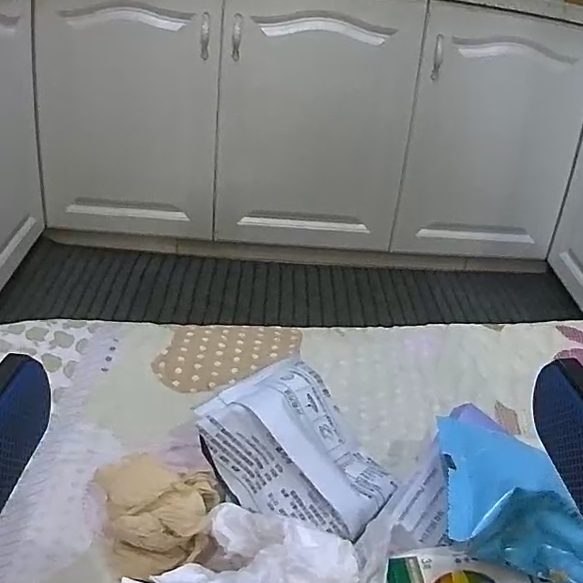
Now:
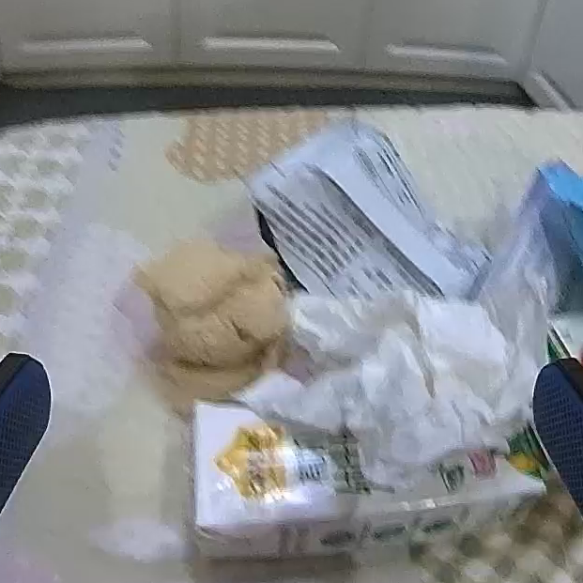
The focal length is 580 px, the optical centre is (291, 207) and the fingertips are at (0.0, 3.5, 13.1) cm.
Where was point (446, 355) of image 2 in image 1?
[301, 574]
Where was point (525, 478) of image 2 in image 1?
out of view
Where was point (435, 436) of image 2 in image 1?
out of view
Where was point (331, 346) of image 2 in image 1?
[236, 548]
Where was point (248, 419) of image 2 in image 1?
out of view
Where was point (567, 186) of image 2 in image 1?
[456, 436]
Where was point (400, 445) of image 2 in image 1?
out of view
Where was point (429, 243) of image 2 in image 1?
[338, 473]
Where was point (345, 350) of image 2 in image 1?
[243, 553]
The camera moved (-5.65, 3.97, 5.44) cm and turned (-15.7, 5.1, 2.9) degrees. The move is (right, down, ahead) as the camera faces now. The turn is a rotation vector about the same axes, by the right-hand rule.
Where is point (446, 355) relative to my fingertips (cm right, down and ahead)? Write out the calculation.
Match in image 1: (301, 574)
Lens distortion: noticeable, but triangulation still works here
With the camera's turn undone = (301, 574) rotated by (15.7, -5.1, -2.9) degrees = (264, 381)
Shift in x = 264 - 446 = -182 px
Pixels from centre = 264 - 291 = -27 px
Depth = (focal length * move right - pixels from centre * move ahead) / shift = (580 * (-5.65) - (-27) * 5.44) / (-182) = (-3277 - (-146.88)) / (-182) = -3130.12 / (-182) = 17.2 cm
Right of the camera ~ 4.8 cm
Down from the camera ~ 4.6 cm
Offset = (right, down, depth) - fingertips = (4.8, 4.6, 17.2) - (0.0, 3.5, 13.1) = (4.8, 1.1, 4.1) cm
Would closing now pinch that exact spot? no
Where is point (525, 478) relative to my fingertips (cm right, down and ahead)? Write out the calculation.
Match in image 1: out of view, so can't triangulate
Estimated depth ~ 17.0 cm
Right of the camera ~ 8.0 cm
Down from the camera ~ 9.2 cm
Offset = (right, down, depth) - fingertips = (8.0, 9.2, 17.0) - (0.0, 3.5, 13.1) = (8.0, 5.7, 3.9) cm
Would closing now pinch that exact spot? no
